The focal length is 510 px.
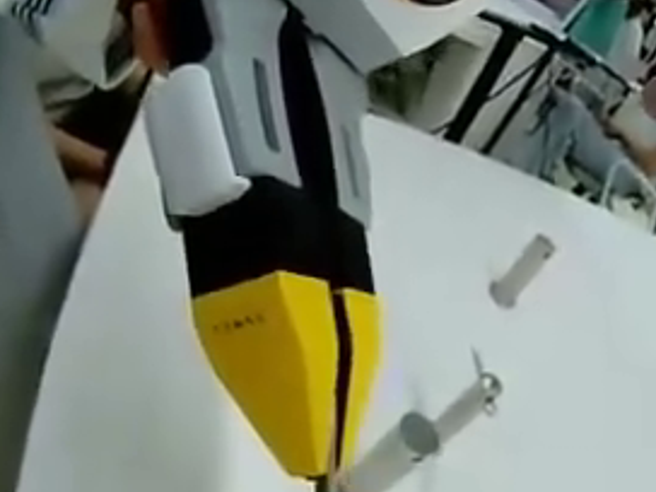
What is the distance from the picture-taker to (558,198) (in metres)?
0.633

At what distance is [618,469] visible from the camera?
12.13 inches

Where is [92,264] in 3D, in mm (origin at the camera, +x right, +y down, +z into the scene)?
(-135, 8, 272)

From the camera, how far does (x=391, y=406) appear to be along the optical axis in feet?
0.917

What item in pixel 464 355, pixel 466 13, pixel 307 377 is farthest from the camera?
pixel 464 355

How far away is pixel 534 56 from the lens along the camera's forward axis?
6.166 ft

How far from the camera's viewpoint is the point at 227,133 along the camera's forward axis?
10.6cm

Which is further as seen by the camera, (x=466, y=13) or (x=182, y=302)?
(x=182, y=302)

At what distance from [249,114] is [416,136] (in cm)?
49.5

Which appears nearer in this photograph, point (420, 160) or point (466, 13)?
point (466, 13)

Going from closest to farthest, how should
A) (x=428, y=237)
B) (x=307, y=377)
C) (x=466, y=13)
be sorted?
(x=307, y=377) → (x=466, y=13) → (x=428, y=237)

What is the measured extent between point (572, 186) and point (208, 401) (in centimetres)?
220.4

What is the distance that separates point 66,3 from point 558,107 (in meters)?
2.279

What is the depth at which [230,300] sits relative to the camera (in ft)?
0.351

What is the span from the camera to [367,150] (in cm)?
50.1

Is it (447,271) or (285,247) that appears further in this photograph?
(447,271)

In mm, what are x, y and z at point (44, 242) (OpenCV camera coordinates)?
(-159, -5, 256)

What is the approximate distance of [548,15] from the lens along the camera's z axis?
0.606 meters

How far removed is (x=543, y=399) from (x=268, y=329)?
298mm

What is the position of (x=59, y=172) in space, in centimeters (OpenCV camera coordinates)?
(-16.2, -4.8, 27.7)

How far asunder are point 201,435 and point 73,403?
63mm

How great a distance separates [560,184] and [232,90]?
7.479 ft

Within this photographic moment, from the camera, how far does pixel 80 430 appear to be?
0.656 feet
